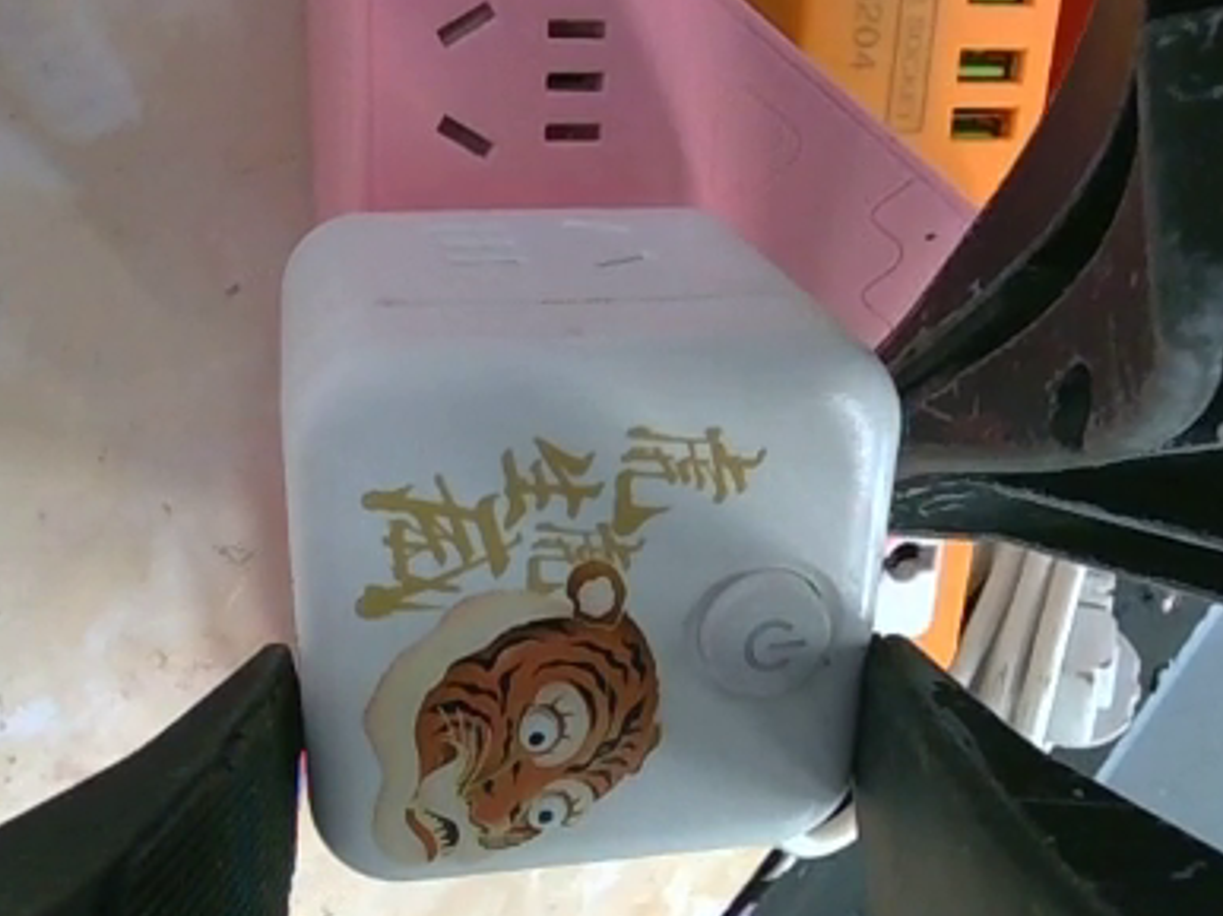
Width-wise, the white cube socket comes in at 5.5cm.
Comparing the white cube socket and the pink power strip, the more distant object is the pink power strip.
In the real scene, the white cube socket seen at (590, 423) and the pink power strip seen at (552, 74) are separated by 7.1cm, point to point.
